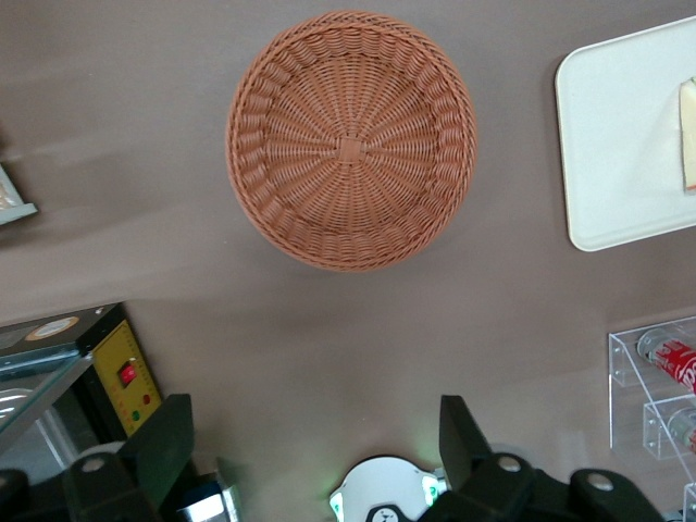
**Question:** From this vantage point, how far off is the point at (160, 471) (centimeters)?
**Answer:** approx. 12.3 centimeters

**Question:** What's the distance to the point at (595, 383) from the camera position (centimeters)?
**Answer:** approx. 67.5 centimeters

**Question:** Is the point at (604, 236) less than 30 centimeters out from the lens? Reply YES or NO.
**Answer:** NO

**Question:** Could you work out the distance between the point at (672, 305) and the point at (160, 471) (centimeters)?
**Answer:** approx. 74.5 centimeters

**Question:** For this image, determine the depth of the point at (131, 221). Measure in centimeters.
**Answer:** approx. 56.5 centimeters

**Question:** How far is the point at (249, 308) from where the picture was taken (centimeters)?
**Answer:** approx. 61.2 centimeters

